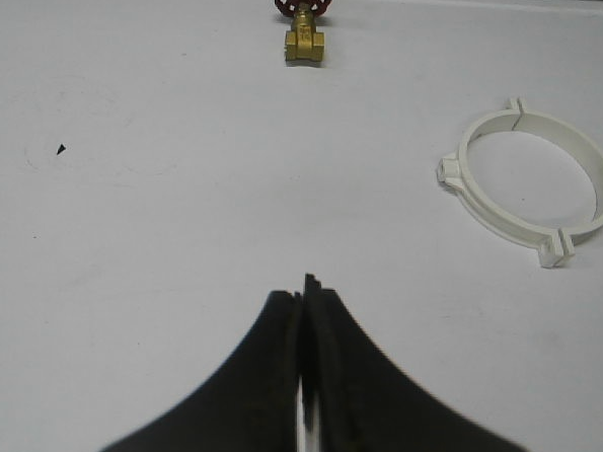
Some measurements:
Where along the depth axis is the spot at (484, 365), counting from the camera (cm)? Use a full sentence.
Relative to the camera, the spot at (484, 365) sits at a depth of 31.8 centimetres.
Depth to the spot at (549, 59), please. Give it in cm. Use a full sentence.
The spot at (549, 59) has a depth from the camera of 48.2 centimetres.
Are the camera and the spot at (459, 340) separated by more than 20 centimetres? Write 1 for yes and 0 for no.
1
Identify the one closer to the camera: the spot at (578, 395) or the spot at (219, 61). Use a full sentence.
Out of the spot at (578, 395) and the spot at (219, 61), closest to the camera is the spot at (578, 395).
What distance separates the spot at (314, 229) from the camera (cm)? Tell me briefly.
The spot at (314, 229) sits 35.9 centimetres from the camera.
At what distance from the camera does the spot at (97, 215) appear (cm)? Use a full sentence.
The z-distance from the camera to the spot at (97, 215) is 35.0 centimetres.
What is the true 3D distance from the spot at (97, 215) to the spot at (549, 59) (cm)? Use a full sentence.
The 3D distance between the spot at (97, 215) and the spot at (549, 59) comes to 43.5 centimetres.
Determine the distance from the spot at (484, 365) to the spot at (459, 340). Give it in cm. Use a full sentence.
A straight line from the spot at (484, 365) to the spot at (459, 340) would be 2.1 centimetres long.
